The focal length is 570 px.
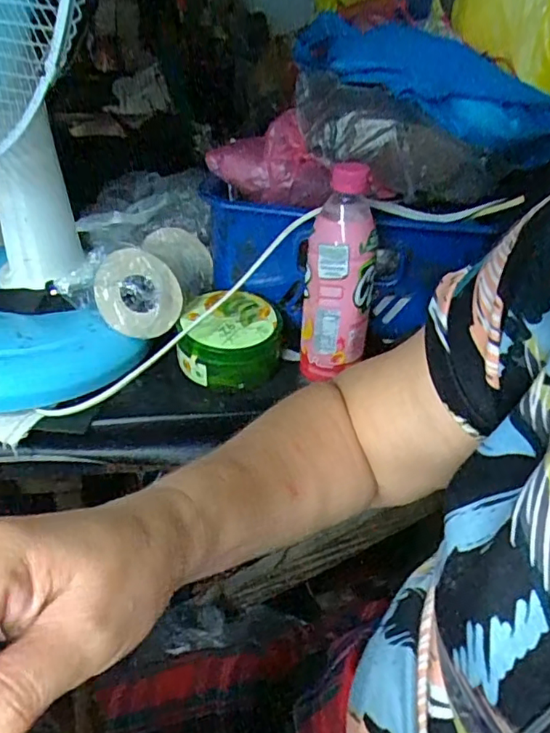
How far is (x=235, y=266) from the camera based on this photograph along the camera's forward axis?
599 millimetres

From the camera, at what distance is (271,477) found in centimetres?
28.7

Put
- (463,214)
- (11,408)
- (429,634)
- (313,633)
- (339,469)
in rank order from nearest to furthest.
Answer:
(429,634), (339,469), (313,633), (11,408), (463,214)

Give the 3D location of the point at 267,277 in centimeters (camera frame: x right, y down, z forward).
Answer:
(-0.8, -9.3, 59.3)

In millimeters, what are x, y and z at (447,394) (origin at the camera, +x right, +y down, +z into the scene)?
(86, 14, 285)

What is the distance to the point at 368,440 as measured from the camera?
341 mm

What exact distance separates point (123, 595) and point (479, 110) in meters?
0.512

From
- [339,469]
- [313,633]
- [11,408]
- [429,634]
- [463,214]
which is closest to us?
[429,634]

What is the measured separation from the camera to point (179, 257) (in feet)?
1.980

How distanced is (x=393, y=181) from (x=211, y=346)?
235 millimetres

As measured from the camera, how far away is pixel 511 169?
0.541 metres

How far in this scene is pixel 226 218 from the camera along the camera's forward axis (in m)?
0.569

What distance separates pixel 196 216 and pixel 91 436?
0.263 meters

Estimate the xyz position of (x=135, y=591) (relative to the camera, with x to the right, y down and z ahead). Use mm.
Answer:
(-44, 72, 182)

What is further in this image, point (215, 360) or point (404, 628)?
point (215, 360)

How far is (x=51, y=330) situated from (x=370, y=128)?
35.0 centimetres

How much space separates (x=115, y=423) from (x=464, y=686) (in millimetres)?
383

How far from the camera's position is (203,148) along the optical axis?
113.9 centimetres

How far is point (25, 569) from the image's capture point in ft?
0.541

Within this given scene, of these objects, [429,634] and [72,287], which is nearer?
[429,634]

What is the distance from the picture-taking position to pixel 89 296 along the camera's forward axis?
1.819ft

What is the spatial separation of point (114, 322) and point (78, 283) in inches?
1.95

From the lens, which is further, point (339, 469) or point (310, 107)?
point (310, 107)
